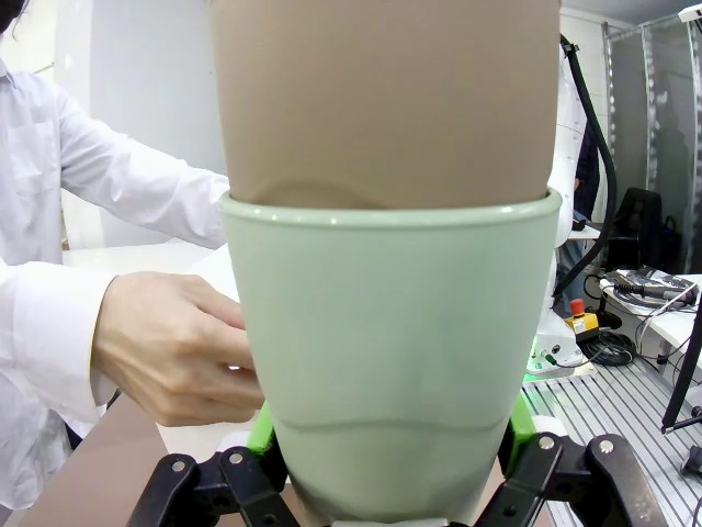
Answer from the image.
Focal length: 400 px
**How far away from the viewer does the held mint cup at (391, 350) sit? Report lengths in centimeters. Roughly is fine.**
That's 7cm.

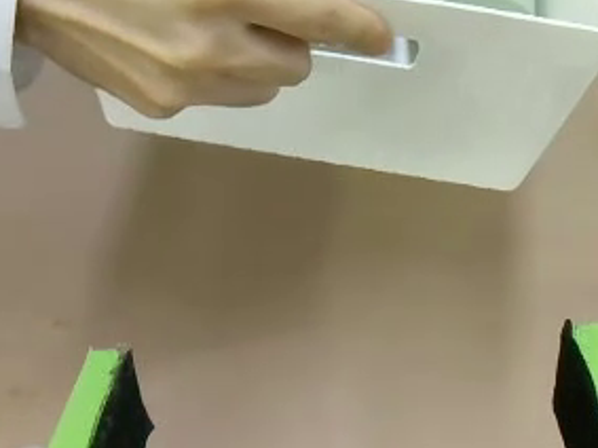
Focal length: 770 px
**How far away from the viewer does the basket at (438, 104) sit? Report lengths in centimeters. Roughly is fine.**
That's 35cm.

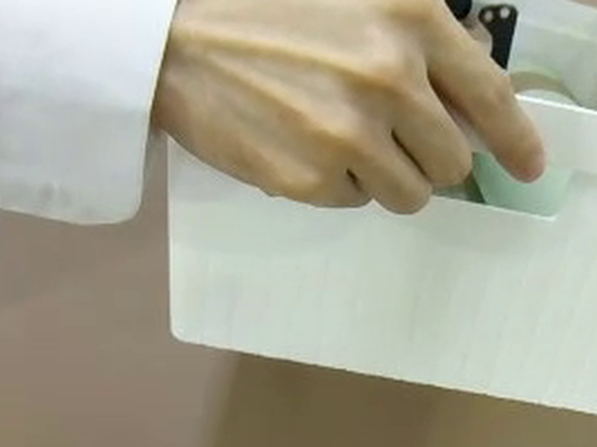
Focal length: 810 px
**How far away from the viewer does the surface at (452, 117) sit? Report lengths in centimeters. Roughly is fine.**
That's 27cm.

